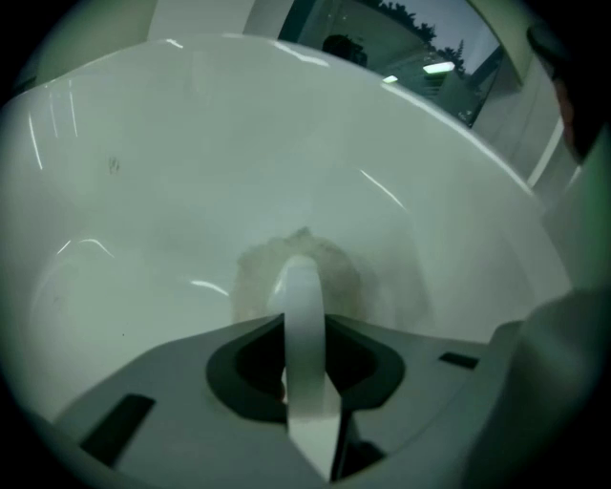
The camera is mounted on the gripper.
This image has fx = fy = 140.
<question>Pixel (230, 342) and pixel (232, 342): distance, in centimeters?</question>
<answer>0.1 centimeters</answer>
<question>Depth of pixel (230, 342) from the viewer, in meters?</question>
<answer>0.057 meters</answer>
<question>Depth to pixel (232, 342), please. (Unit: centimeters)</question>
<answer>5.7 centimeters</answer>
